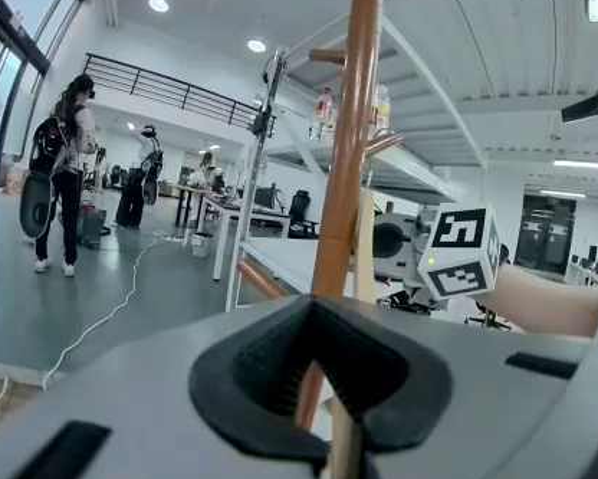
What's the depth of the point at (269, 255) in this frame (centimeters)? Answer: 84.1 cm
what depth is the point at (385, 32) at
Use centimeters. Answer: 42.9 cm
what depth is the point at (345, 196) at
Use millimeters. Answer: 184 mm
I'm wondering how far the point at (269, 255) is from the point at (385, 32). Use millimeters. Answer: 873 mm
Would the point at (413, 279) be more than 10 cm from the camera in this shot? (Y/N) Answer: Y
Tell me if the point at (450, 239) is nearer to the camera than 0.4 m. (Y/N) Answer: Y
